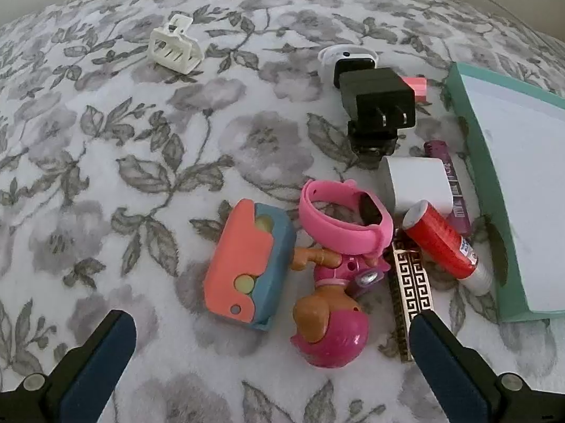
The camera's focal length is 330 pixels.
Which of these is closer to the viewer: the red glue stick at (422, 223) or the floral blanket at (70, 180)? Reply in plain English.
The red glue stick is nearer.
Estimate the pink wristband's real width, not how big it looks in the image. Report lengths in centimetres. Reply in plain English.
It's about 5.2 cm across.
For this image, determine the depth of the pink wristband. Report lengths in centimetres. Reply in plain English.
It's about 16.2 cm away.
